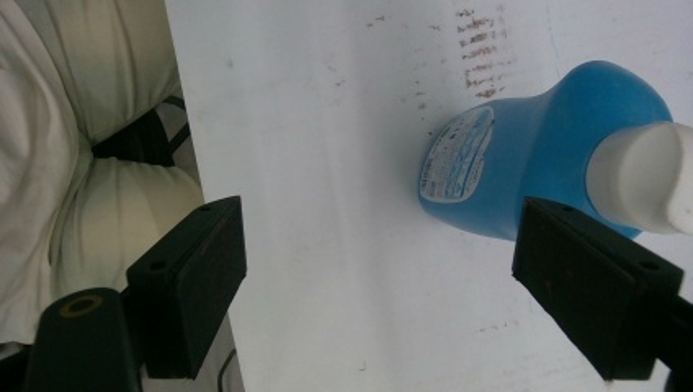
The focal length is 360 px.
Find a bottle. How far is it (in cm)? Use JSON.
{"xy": [581, 146], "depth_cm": 11.9}
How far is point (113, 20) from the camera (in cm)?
38.4
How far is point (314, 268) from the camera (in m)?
0.290
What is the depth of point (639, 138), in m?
0.101
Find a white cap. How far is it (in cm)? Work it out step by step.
Location: (641, 160)
Edges: (639, 128), (639, 227)
Size in pixels = 227 - 128 = 99 px
Physical size ~ 2.9 cm
Distance = focal length * physical size / size in pixels = 360 * 2.9 / 99 = 10.5 cm
